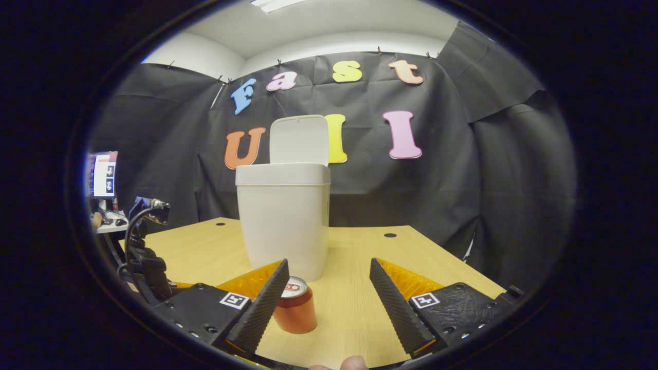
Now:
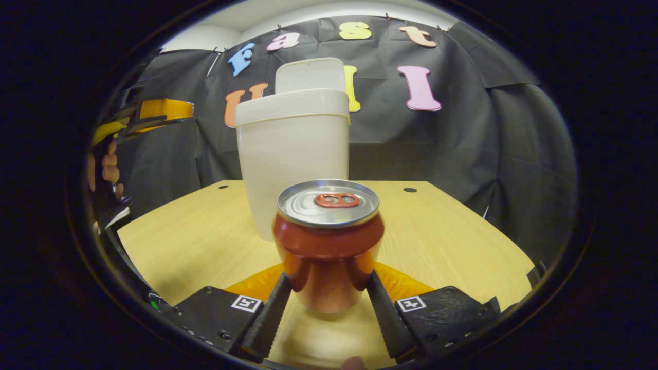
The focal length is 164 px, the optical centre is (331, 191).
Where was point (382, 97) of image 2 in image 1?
[367, 148]
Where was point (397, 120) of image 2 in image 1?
[380, 170]
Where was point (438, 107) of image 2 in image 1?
[419, 153]
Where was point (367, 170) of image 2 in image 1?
[351, 218]
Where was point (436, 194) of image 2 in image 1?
[415, 238]
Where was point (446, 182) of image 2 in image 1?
[428, 224]
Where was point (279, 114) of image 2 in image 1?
[269, 183]
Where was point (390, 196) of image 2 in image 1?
[370, 241]
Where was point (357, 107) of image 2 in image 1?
[344, 158]
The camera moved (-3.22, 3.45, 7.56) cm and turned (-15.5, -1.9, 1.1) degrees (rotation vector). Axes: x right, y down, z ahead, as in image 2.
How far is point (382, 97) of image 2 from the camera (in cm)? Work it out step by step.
Same point in image 1: (367, 148)
Lens distortion: too large to triangulate
Estimated depth ≈ 58.9 cm
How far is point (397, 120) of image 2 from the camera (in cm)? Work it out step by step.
Same point in image 1: (380, 170)
Lens distortion: too large to triangulate
Estimated depth ≈ 60.5 cm
